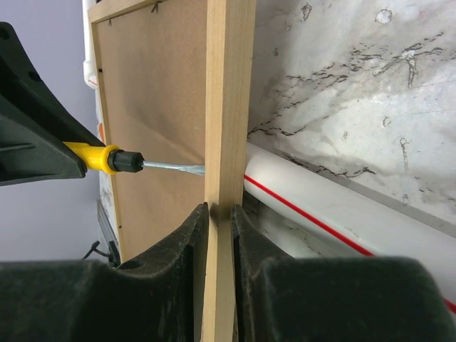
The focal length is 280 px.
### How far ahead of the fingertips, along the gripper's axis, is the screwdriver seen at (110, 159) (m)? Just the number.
0.037

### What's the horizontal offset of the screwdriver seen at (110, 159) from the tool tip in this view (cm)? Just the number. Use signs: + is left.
6.9

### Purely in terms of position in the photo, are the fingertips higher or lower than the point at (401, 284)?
higher

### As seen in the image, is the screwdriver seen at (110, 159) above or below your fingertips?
above

